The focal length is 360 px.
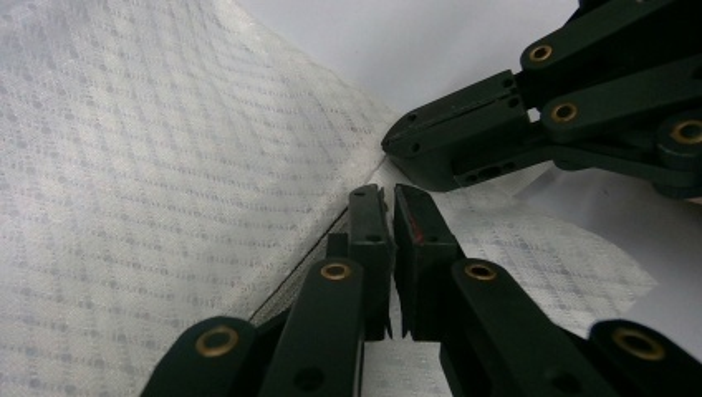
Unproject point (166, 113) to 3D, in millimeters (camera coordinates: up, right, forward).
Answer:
(29, -62, 120)

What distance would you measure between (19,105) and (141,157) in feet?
0.14

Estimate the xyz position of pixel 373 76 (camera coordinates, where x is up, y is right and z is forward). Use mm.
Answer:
(49, 9, 145)

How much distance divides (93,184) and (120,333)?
45 millimetres

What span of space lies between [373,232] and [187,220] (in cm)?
6.3

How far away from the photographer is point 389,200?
0.11 m

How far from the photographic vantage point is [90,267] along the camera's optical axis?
0.10 m

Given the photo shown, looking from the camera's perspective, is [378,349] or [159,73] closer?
[378,349]

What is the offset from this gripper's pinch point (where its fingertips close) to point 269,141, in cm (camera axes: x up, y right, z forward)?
(2.7, -3.8, 1.1)

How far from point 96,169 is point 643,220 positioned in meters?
0.20

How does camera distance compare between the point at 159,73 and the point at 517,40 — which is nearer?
the point at 159,73

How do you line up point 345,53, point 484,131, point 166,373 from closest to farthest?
1. point 166,373
2. point 484,131
3. point 345,53

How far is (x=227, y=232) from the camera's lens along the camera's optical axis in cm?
11.1

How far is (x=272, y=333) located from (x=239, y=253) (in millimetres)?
49

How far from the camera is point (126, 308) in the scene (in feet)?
0.32

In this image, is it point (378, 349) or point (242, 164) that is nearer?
point (378, 349)

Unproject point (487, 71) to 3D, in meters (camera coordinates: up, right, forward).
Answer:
(0.056, 0.060, 0.158)

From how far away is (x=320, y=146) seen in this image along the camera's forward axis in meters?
0.13

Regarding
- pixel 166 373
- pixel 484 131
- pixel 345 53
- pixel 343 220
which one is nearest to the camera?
pixel 166 373

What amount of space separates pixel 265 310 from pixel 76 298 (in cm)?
5.0

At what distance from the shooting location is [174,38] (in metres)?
0.13

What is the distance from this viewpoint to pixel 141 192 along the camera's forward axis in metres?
0.11

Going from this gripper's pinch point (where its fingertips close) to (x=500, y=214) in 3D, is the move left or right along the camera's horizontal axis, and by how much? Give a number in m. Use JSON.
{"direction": "right", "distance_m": 0.037}

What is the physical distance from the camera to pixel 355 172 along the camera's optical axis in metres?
0.12

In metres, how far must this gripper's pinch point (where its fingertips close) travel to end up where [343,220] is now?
0.01

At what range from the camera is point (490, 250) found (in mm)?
102

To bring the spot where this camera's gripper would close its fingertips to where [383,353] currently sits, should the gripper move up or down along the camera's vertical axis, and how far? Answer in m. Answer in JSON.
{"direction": "down", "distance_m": 0.034}
